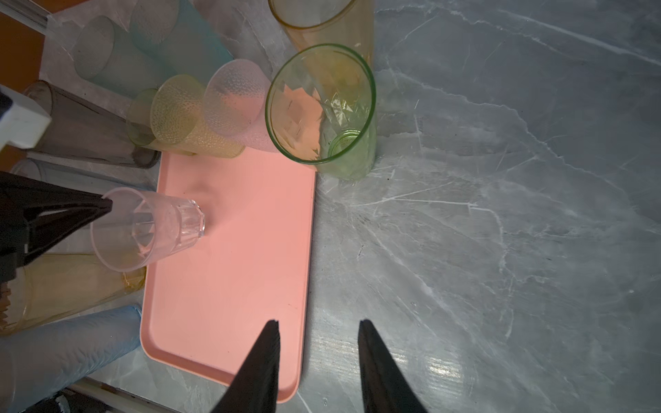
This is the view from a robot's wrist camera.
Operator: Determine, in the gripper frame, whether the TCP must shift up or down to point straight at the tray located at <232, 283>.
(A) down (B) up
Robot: A
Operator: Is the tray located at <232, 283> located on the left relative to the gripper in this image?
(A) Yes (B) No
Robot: A
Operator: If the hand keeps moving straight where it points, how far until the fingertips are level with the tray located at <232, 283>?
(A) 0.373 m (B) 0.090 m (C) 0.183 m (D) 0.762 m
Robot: C
